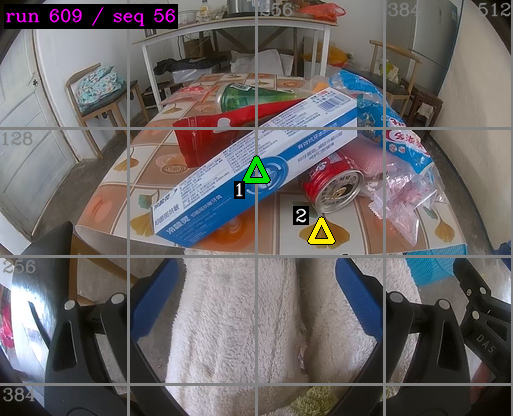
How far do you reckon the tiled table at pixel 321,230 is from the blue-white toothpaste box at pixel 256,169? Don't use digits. ten centimetres
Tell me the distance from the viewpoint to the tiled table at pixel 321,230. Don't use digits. twenty centimetres
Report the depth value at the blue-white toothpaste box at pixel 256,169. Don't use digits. fifteen centimetres
